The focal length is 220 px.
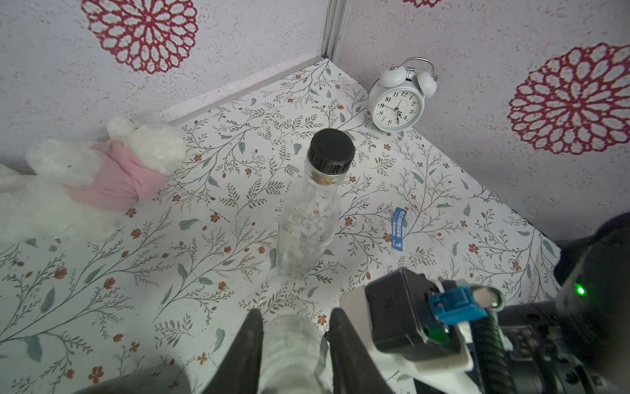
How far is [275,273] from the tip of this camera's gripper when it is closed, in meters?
0.266

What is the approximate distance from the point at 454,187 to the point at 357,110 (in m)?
0.272

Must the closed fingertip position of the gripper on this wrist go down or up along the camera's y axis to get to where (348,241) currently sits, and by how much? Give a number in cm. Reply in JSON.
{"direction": "down", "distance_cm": 2.7}

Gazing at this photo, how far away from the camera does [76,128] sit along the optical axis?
1.314 ft

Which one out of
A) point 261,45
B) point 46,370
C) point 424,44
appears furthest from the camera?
point 261,45

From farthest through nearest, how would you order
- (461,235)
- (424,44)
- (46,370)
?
(424,44) → (461,235) → (46,370)

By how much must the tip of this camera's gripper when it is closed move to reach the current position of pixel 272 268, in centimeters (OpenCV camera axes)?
(-4.5, 6.0, 25.8)

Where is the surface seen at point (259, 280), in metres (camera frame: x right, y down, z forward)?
(-0.064, 0.126, 0.344)

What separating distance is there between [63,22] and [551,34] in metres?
0.742

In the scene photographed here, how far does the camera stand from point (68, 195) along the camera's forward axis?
28.1cm

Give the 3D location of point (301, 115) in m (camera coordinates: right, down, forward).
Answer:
(0.004, -0.173, 0.517)

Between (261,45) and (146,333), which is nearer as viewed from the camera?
(146,333)

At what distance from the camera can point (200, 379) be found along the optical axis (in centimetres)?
28.3

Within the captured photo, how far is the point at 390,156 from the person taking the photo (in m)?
0.483

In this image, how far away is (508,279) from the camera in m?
0.383

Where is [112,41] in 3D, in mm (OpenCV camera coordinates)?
(-305, -235, 359)

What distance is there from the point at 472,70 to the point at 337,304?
0.508 meters

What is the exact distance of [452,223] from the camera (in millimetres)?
423

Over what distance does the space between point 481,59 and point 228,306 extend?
62.2cm

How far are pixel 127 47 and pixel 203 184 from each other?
0.249 meters

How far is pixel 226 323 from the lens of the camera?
314 millimetres

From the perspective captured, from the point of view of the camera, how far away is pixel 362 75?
0.642m

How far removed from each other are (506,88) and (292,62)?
1.616 feet

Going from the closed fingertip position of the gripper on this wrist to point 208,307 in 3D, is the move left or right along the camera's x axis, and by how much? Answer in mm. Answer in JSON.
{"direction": "left", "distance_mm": 133}

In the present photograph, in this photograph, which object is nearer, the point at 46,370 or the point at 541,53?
the point at 46,370

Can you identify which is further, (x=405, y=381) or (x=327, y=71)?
(x=327, y=71)

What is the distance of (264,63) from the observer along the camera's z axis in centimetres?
58.1
